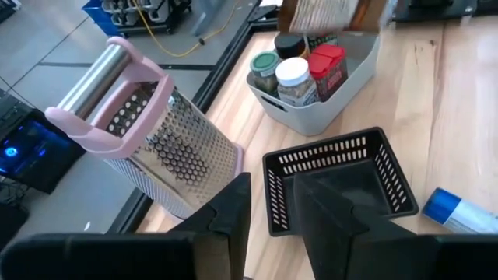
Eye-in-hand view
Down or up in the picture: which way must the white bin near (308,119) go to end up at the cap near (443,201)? down
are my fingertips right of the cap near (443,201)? no
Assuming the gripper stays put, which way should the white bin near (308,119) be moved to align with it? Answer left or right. left
